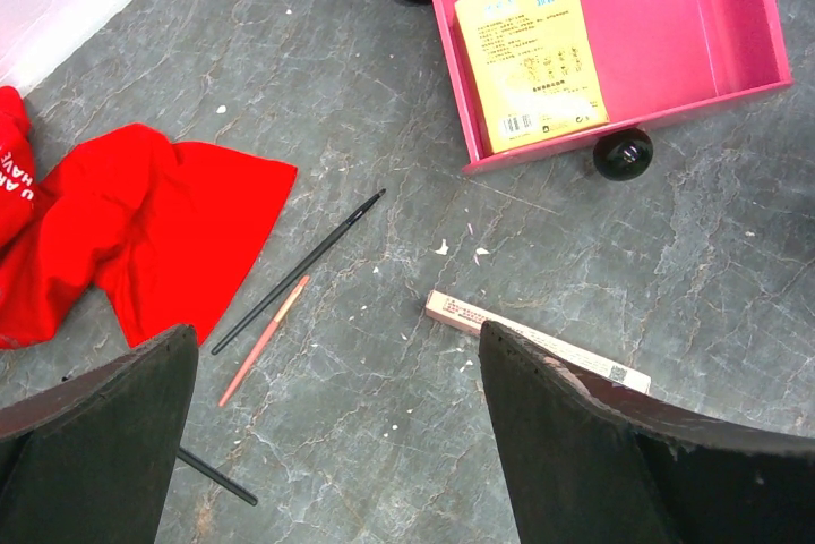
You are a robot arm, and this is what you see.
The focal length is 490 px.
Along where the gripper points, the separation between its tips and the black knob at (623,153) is 14.3 cm.
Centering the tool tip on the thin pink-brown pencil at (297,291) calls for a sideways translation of 2.8 cm to the left.
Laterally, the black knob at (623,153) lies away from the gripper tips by 16.0 cm to the right.
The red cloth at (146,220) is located 26.3 cm from the end effector's fingertips.
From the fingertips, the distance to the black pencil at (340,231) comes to 19.4 cm.
